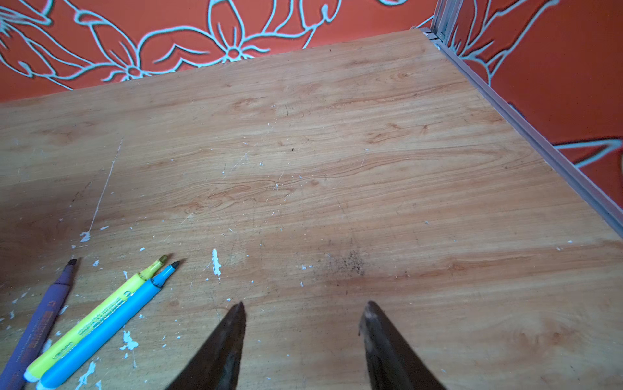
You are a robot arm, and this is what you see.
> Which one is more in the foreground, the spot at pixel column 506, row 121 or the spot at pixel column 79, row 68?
The spot at pixel column 506, row 121
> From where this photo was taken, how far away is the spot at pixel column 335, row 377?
0.163 metres
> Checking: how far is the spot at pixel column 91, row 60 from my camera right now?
0.473 metres
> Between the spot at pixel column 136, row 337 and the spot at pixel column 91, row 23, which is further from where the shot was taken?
The spot at pixel column 91, row 23
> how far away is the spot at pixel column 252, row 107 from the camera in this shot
0.367 metres
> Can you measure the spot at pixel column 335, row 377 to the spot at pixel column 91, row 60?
0.699 metres
